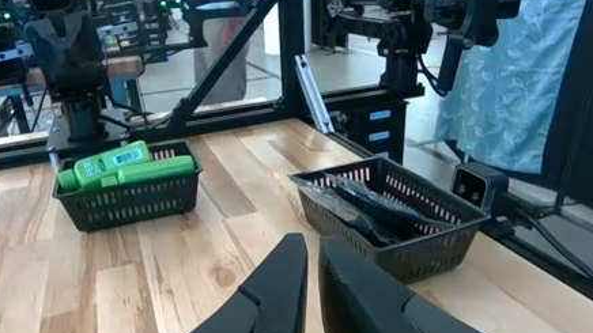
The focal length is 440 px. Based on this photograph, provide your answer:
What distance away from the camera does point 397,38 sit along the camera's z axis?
2.846 feet

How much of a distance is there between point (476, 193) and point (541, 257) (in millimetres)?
81

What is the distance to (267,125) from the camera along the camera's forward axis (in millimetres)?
804

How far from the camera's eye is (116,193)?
1.504ft

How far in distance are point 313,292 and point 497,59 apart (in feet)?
7.333

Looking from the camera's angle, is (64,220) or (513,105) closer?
(64,220)

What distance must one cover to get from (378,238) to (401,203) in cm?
12.1

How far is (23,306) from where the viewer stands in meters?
0.361

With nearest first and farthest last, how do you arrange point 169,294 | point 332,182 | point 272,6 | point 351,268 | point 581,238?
point 351,268, point 169,294, point 332,182, point 272,6, point 581,238

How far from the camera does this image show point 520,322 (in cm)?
32.6

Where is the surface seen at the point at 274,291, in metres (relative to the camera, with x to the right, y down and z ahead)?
(-0.004, 0.021, 0.073)

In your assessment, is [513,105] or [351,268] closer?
[351,268]

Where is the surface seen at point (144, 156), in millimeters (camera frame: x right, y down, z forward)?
(-170, -10, 484)

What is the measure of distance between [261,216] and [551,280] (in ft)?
0.916

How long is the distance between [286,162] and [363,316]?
0.566 meters

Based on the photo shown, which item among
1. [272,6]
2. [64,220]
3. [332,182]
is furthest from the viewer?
[272,6]

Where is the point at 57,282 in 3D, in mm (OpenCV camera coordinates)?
(-222, 107, 390)

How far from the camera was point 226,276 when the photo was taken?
392 millimetres

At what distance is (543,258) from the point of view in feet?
1.301

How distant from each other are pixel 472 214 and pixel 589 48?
2036 mm

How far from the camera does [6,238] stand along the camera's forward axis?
0.465m

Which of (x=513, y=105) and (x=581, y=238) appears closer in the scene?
(x=581, y=238)

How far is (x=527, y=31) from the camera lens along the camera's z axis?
85.02 inches
